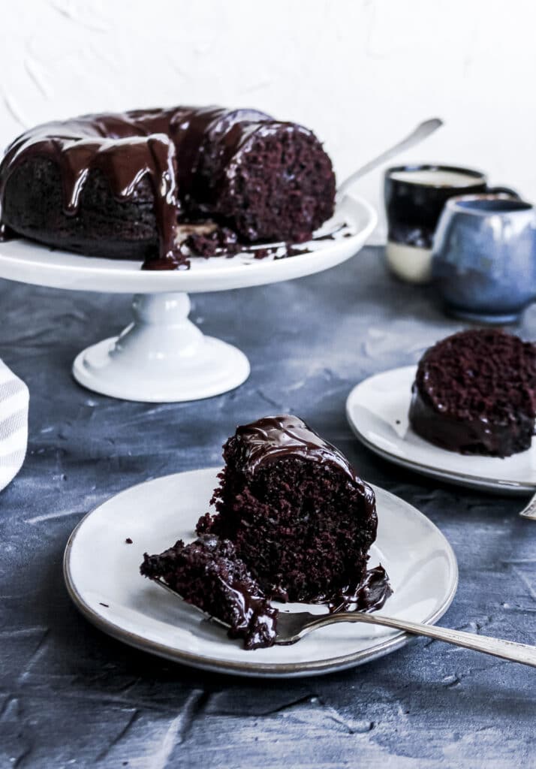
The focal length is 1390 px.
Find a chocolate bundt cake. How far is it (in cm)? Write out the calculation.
Location: (294, 512)
Edge pixels: (244, 426), (345, 601)
Size in the image = sqrt((345 - 244)^2 + (601 - 426)^2) = 202 px
Actual size: about 9.7 cm
Distance from the camera = focal length * actual size / size in the image = 1390 * 9.7 / 202 = 66.7 cm
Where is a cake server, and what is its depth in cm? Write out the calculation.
Location: (391, 152)
Edge pixels: (337, 191), (440, 119)
Size in the image = sqrt((440 - 337)^2 + (191 - 119)^2) = 126 px
Actual size: about 9.4 cm
Distance from the camera = focal length * actual size / size in the image = 1390 * 9.4 / 126 = 103.7 cm
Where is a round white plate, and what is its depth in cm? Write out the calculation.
Location: (206, 640)
Edge pixels: (64, 569), (451, 600)
Size in the image = sqrt((451 - 64)^2 + (600 - 569)^2) = 388 px
Actual size: about 18.0 cm
Distance from the camera = focal length * actual size / size in the image = 1390 * 18.0 / 388 = 64.5 cm
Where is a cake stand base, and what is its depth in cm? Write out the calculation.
Location: (161, 357)
Edge pixels: (75, 358), (245, 357)
Size in the image = sqrt((245 - 75)^2 + (358 - 357)^2) = 170 px
Actual size: about 11.2 cm
Distance from the camera = focal length * actual size / size in the image = 1390 * 11.2 / 170 = 91.6 cm
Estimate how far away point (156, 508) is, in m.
0.703
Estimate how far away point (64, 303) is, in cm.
106.7
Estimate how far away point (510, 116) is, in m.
1.248
